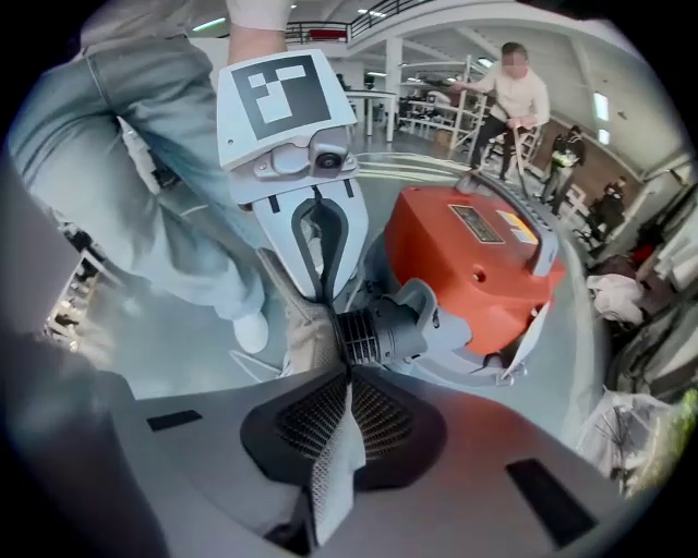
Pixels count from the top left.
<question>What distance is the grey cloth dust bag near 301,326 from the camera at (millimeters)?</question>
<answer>142</answer>
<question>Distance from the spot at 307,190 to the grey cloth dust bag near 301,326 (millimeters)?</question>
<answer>119</answer>
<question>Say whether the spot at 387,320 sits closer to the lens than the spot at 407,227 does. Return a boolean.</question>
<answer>True</answer>
